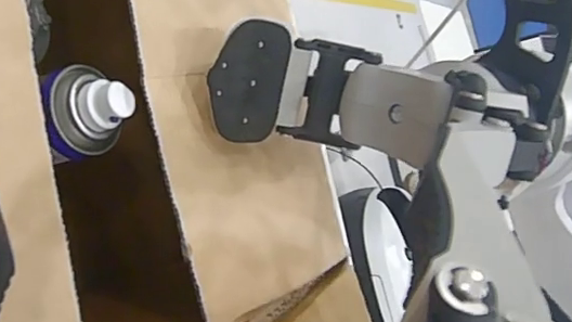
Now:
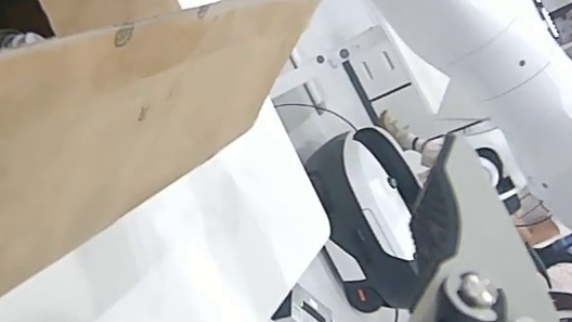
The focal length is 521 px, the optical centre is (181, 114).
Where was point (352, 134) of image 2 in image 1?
[376, 192]
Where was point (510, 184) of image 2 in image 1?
hidden
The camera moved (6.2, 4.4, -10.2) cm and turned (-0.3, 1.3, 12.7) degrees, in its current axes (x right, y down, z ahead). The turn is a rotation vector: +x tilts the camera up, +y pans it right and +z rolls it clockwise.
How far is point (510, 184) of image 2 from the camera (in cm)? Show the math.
Match in image 1: hidden, so can't triangulate
Estimated depth ≈ 184.3 cm
